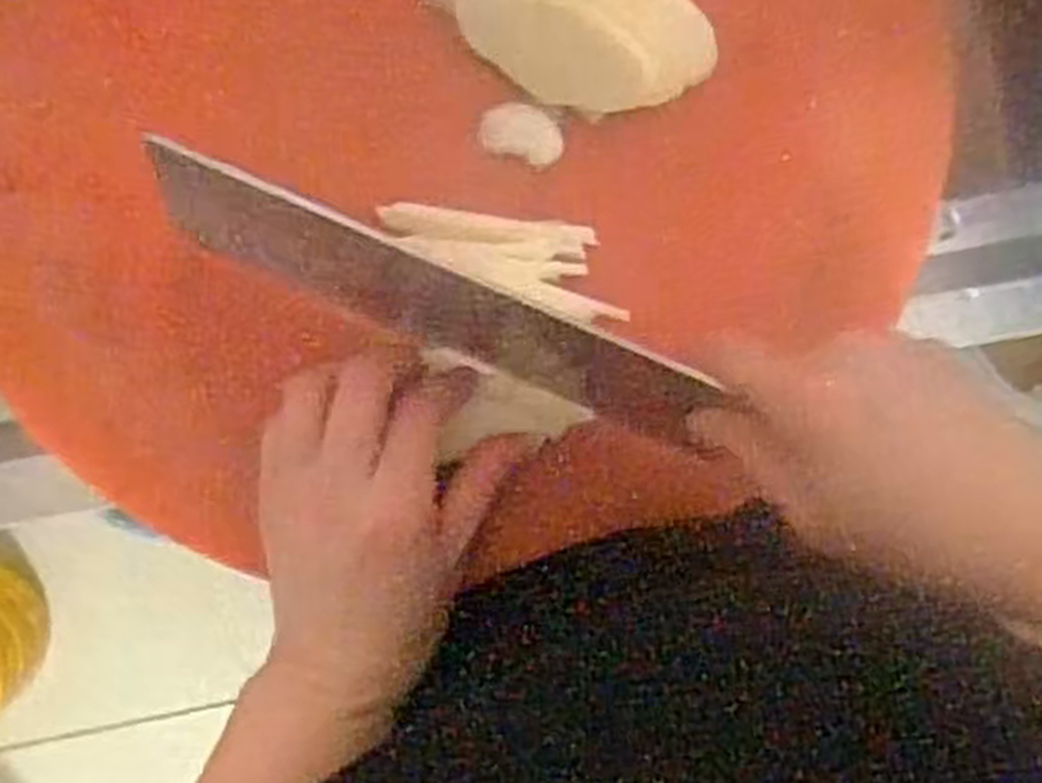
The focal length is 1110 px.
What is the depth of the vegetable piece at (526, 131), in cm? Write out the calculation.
Edge pixels: (479, 119), (565, 147)
Physical size ≈ 3.5 cm
Apparent size = sqrt((565 - 479)^2 + (147 - 119)^2) = 90 px
Distance = focal length * physical size / apparent size = 1110 * 3.5 / 90 = 43.2 cm
